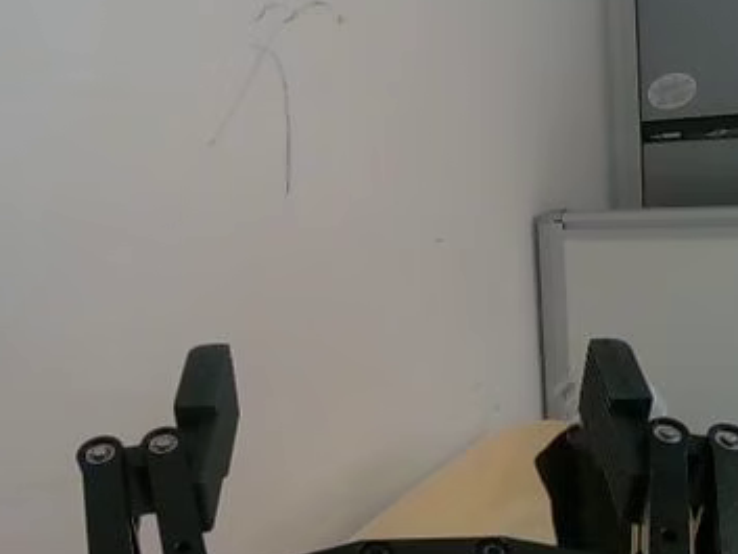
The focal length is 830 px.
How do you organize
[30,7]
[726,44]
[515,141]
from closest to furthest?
[30,7]
[515,141]
[726,44]

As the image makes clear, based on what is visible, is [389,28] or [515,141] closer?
[389,28]

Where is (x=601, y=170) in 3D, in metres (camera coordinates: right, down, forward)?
(0.321, -0.148, 1.134)

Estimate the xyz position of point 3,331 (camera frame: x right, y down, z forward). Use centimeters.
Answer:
(-19.7, 2.9, 45.1)

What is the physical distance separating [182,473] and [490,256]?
764 millimetres

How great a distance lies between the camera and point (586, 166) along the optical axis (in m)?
1.09

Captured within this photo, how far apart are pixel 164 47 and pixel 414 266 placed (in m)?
0.33

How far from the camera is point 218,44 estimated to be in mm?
569

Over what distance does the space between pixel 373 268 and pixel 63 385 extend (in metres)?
0.31

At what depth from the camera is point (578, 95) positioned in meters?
1.06

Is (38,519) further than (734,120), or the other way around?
(734,120)

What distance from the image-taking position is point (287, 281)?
636 mm

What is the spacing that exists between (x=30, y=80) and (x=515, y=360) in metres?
0.64

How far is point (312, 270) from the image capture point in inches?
25.94

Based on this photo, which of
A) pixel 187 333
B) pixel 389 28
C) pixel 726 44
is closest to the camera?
pixel 187 333

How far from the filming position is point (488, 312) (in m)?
0.90

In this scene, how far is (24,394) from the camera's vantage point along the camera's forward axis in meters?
0.46

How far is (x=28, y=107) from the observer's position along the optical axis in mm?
458

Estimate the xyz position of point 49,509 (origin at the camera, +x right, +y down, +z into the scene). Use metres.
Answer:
(-0.184, 0.133, 0.477)

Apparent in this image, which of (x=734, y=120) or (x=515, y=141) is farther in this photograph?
(x=734, y=120)

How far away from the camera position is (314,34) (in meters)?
0.65

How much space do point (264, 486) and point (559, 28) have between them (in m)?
0.68

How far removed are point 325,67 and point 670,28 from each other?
0.63 metres
